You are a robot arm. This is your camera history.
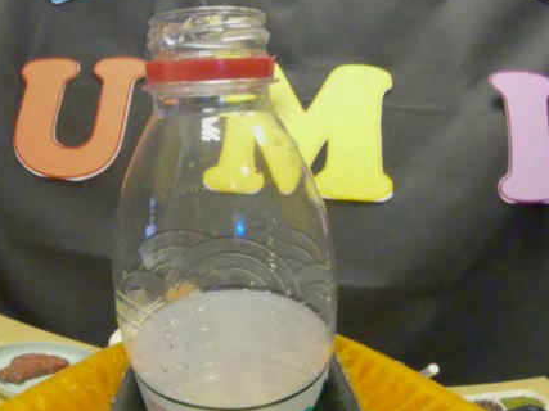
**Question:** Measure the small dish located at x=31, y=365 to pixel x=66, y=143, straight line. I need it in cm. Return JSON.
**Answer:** {"value_cm": 55}

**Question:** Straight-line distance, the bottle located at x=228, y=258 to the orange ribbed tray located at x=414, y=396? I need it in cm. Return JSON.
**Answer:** {"value_cm": 7}

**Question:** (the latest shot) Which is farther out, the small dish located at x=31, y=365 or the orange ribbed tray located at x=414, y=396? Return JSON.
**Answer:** {"value": "small dish"}

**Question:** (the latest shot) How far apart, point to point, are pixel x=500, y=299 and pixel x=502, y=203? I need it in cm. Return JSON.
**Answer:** {"value_cm": 21}

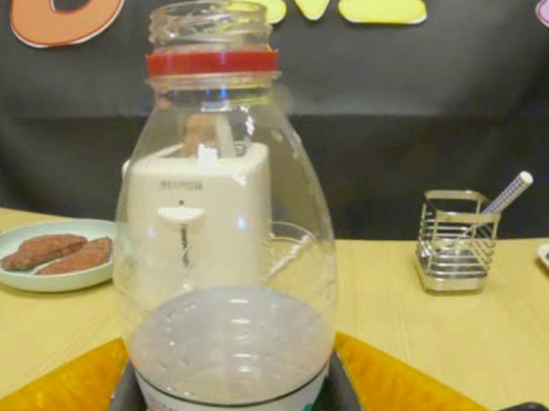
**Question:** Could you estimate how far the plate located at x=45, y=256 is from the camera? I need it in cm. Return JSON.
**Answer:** {"value_cm": 46}

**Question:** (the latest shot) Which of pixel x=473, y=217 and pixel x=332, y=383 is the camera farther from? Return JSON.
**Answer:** {"value": "pixel x=473, y=217"}

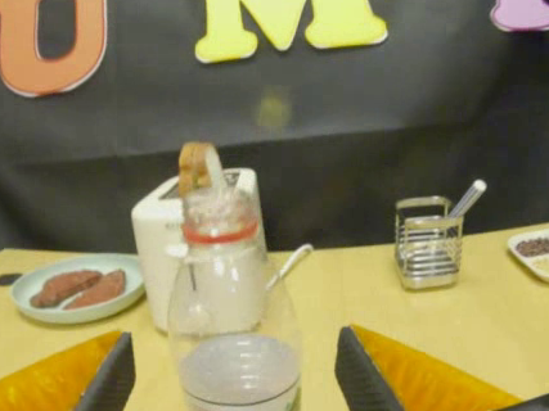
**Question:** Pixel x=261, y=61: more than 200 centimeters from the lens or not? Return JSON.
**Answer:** {"value": false}

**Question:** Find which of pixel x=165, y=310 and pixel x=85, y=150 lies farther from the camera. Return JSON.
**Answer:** {"value": "pixel x=85, y=150"}

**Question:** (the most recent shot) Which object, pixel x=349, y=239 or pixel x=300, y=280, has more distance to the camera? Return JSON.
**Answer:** {"value": "pixel x=349, y=239"}

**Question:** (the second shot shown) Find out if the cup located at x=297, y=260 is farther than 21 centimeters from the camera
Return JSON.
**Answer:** {"value": false}

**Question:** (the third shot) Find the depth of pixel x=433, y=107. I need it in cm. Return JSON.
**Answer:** {"value_cm": 67}

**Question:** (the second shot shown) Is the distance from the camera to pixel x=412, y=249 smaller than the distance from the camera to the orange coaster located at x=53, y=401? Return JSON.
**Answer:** {"value": false}

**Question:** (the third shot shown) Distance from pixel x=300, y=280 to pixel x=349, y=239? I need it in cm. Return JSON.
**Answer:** {"value_cm": 26}

